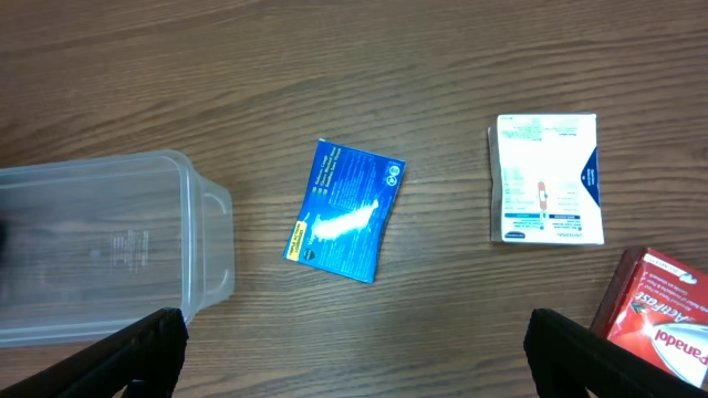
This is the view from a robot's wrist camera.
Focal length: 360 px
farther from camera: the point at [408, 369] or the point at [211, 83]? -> point at [211, 83]
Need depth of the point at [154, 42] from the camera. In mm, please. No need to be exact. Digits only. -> 403
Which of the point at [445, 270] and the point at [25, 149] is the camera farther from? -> point at [25, 149]
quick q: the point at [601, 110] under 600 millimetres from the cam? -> Yes.
